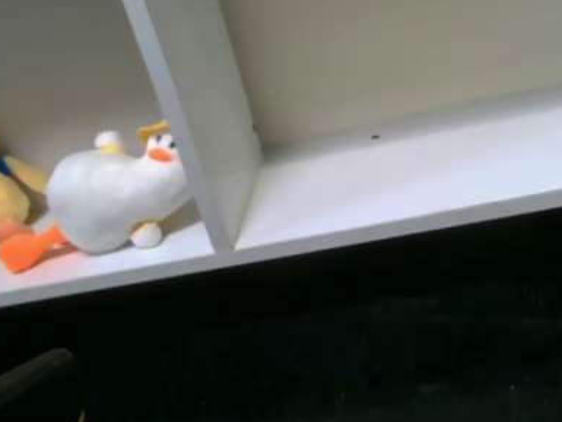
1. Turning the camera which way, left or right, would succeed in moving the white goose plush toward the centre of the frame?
Left.
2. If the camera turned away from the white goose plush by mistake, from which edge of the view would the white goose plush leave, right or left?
Left.
